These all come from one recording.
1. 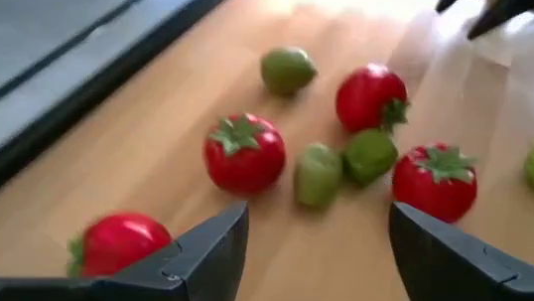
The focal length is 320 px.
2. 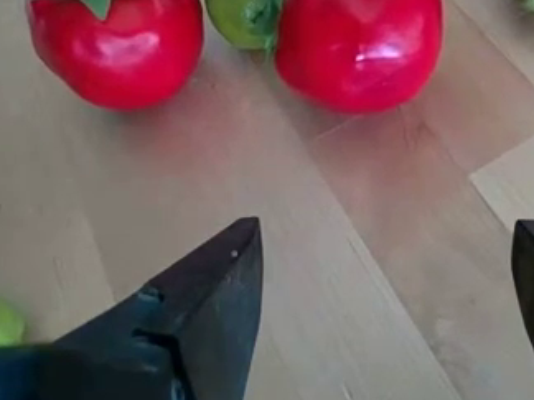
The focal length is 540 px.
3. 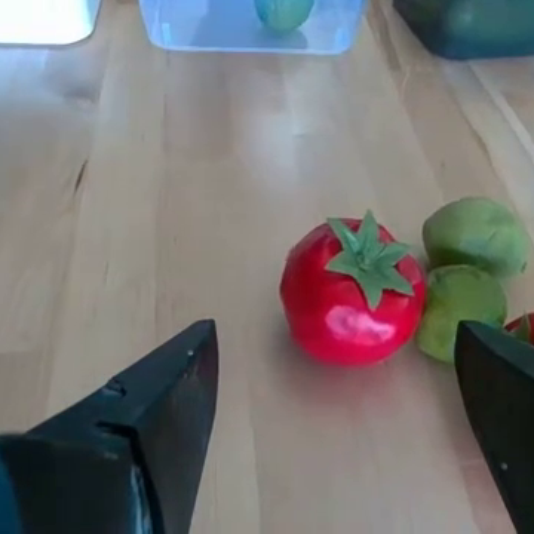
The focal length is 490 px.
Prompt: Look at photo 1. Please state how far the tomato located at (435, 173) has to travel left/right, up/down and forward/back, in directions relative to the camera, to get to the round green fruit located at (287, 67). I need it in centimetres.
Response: left: 11.3 cm / up: 10.5 cm / forward: 8.7 cm

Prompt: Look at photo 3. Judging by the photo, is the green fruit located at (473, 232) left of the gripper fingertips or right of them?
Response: right

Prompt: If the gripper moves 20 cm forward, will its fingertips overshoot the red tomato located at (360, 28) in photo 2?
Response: yes

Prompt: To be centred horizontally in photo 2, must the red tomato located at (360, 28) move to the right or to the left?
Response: left

